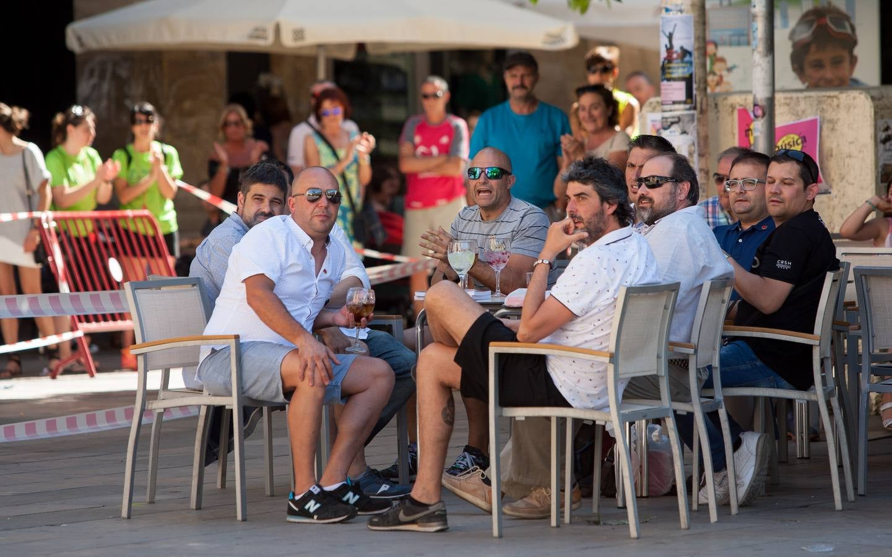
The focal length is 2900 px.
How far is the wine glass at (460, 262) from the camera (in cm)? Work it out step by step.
Opposite edges: (475, 240), (464, 291)
Actual span ≈ 22.4 cm
Span in pixels = √((475 − 464)² + (291 − 240)²) = 52 px
Depth = focal length × actual span / span in pixels = 2900 × 22.4 / 52 = 1249.2 cm
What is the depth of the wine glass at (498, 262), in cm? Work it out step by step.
Opposite edges: (496, 236), (496, 297)
Actual span ≈ 27.4 cm
Span in pixels = 297 − 236 = 61 px
Depth = focal length × actual span / span in pixels = 2900 × 27.4 / 61 = 1302.6 cm
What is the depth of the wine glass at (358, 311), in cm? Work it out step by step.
Opposite edges: (361, 287), (357, 355)
Actual span ≈ 27.5 cm
Span in pixels = √((361 − 357)² + (355 − 287)²) = 68 px
Depth = focal length × actual span / span in pixels = 2900 × 27.5 / 68 = 1172.8 cm
